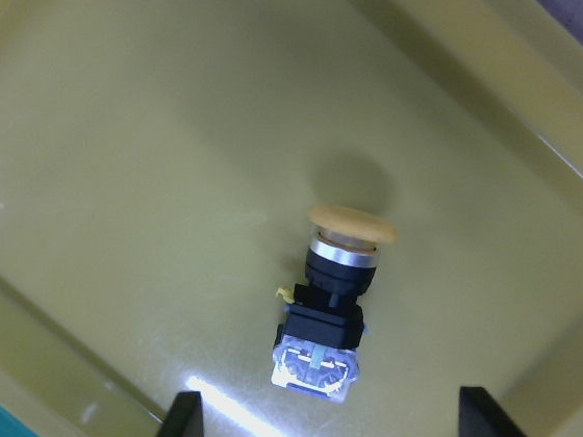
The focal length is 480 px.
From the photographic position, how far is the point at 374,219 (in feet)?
0.65

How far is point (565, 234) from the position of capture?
0.700 ft

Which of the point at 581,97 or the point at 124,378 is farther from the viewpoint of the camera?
the point at 124,378

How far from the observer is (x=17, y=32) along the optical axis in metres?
0.21

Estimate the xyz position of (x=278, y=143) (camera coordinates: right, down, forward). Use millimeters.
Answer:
(-6, -33, 214)

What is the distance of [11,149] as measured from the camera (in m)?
0.22

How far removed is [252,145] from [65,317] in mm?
121

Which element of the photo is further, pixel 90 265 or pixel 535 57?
pixel 90 265

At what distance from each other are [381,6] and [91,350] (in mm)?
204

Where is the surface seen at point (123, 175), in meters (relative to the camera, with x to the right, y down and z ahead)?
(-0.076, -0.019, 0.219)

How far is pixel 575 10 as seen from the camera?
0.20 meters

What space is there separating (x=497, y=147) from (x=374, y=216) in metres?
0.06

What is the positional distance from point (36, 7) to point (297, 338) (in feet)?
0.59

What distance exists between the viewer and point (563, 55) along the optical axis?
0.18 m

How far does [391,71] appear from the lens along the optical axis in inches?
8.21

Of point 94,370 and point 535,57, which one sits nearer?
point 535,57

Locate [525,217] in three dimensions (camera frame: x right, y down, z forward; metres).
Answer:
(0.103, 0.000, 0.214)

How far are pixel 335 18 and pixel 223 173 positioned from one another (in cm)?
8.2

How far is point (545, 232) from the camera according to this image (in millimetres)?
214

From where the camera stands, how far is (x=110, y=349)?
0.23 m

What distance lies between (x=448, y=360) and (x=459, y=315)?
2.2cm
